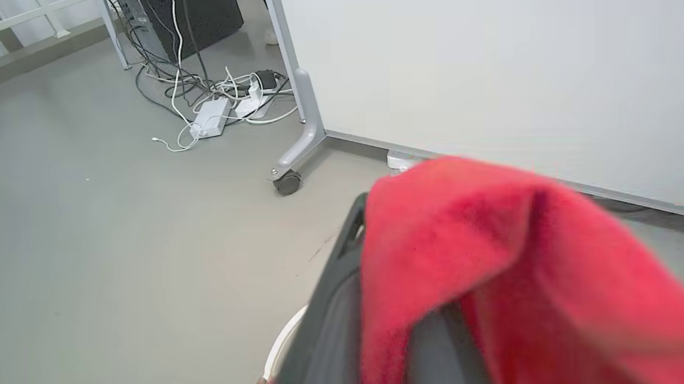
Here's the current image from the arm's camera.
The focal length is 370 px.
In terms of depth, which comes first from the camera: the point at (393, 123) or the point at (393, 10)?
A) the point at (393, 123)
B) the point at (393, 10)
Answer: B
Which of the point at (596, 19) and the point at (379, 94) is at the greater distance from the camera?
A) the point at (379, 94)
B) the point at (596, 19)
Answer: A
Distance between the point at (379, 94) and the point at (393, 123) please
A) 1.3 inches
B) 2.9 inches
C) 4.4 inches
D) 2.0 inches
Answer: B
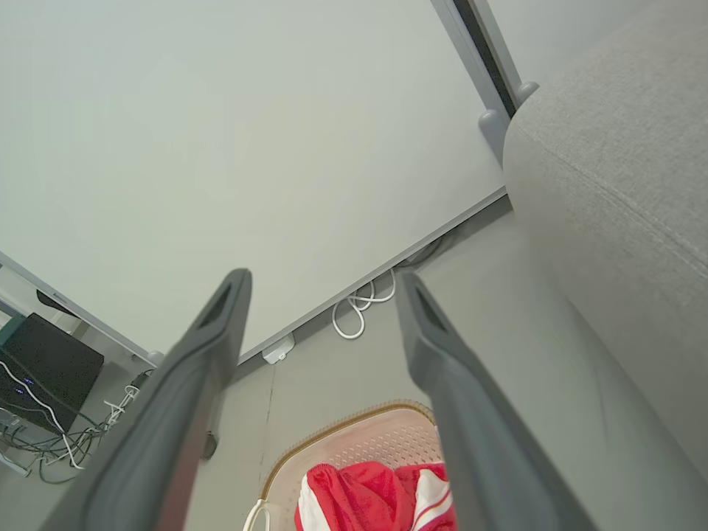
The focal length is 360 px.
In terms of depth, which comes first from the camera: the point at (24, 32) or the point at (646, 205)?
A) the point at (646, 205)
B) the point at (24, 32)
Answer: A
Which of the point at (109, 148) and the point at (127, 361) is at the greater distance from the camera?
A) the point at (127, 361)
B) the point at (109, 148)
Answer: A
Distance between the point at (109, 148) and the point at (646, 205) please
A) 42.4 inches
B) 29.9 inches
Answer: B
